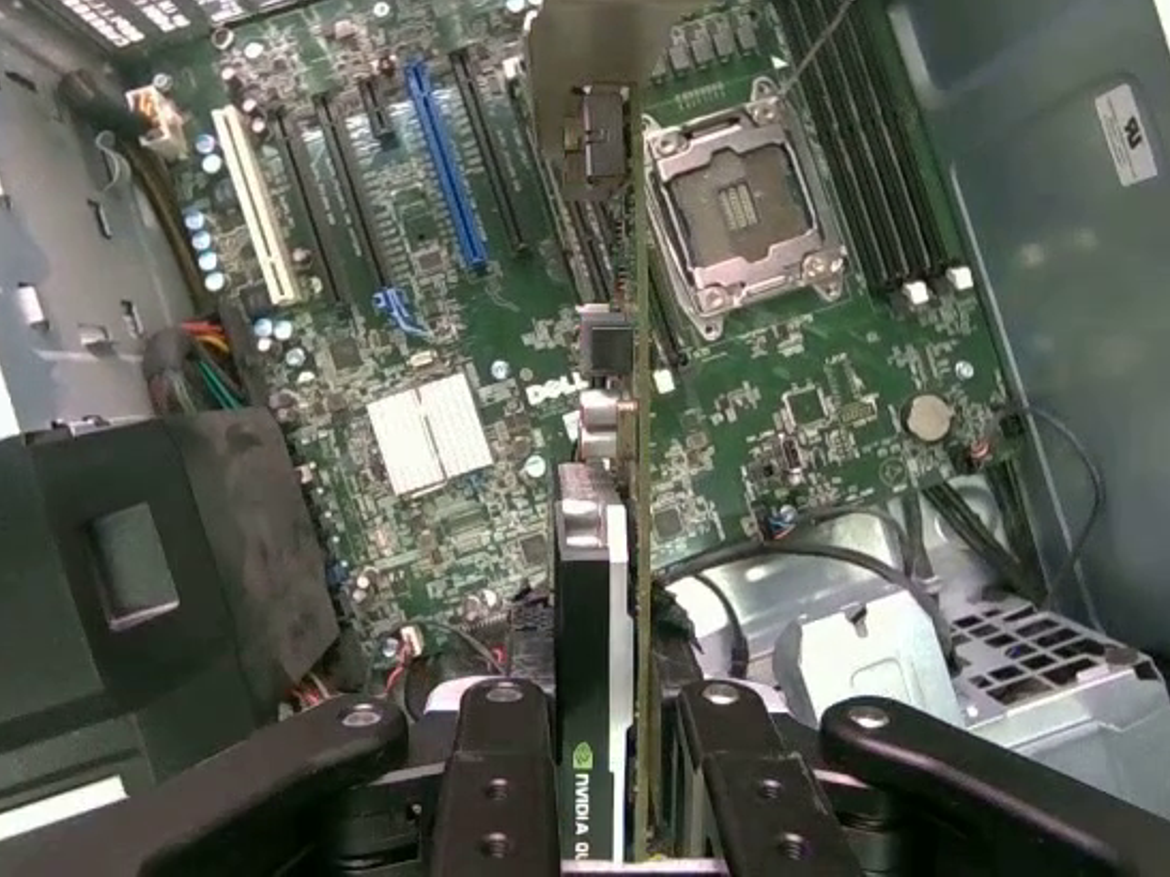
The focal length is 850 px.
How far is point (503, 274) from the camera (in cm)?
36.7
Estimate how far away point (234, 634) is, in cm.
24.9
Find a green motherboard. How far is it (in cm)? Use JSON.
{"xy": [779, 411], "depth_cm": 37.0}
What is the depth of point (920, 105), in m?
0.370
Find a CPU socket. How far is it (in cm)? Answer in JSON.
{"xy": [745, 229], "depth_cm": 36.7}
